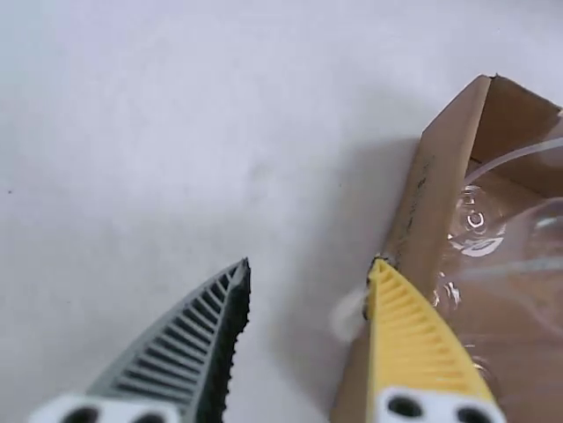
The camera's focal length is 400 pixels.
**Question:** Is the box wall at (414, 212) less than 0.1m away from where the picture was taken? Reply YES or NO.
**Answer:** NO

**Question:** Which is nearest the camera out of the spot at pixel (195, 248) and the spot at pixel (160, 374)?
**Answer:** The spot at pixel (160, 374)

**Question:** How far apart are the spot at pixel (251, 179) and the box wall at (414, 212) in real space, point to point in m?
**Answer:** 0.078m

**Question:** Which is further into the scene, the spot at pixel (257, 369) or the spot at pixel (244, 160)?
**Answer:** The spot at pixel (244, 160)

**Question:** Camera distance of the spot at pixel (178, 153) in m?
**Answer:** 0.194m

